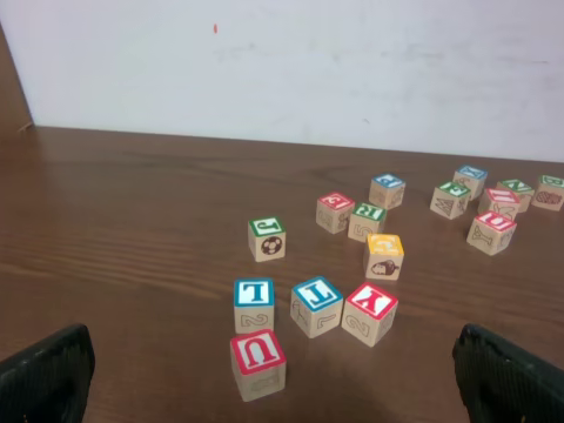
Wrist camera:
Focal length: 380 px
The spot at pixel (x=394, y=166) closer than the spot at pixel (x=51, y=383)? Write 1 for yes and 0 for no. 0
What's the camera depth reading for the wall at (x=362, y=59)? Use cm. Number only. 54.6
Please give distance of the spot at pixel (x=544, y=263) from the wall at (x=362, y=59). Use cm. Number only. 34.6
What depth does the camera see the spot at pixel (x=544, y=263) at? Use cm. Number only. 38.1
